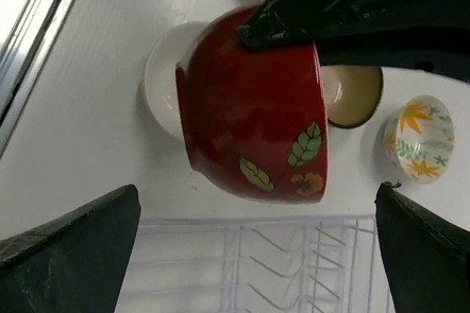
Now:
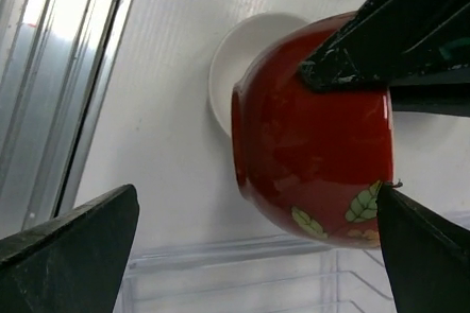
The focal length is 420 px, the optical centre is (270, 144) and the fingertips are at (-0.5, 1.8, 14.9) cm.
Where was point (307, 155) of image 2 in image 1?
[251, 109]
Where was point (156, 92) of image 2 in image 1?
[91, 79]
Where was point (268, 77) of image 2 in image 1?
[210, 47]
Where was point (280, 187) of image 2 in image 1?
[226, 143]
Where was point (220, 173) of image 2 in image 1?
[143, 157]
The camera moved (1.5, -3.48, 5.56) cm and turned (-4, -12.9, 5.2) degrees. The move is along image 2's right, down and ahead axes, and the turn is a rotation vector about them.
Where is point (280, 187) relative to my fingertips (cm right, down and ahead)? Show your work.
In image 1: (226, 143)
Lens distortion: small
With the camera's turn undone = (226, 143) rotated by (4, 12.9, -5.2) degrees = (320, 113)
Shift in y = 113 − 187 = -74 px
Pixels from centre = 113 − 144 = -31 px
Depth = (focal length × move down − pixels from centre × move ahead) / shift = (420 × (-3.48) − (-31) × 5.56) / (-74) = (-1461.6 − (-172.36)) / (-74) = -1289.24 / (-74) = 17.4 cm
Right of the camera = (x − centre x) × depth / focal length = (280 − 270) × 17.4 / 420 = 0.4 cm
Down from the camera = (y − centre y) × depth / focal length = (187 − 144) × 17.4 / 420 = 1.8 cm
From the fingertips = (right, down, depth) − fingertips = (0.4, 1.8, 17.4) − (-0.5, 1.8, 14.9) = (0.9, 0.0, 2.5) cm
Would closing now pinch that exact spot? no
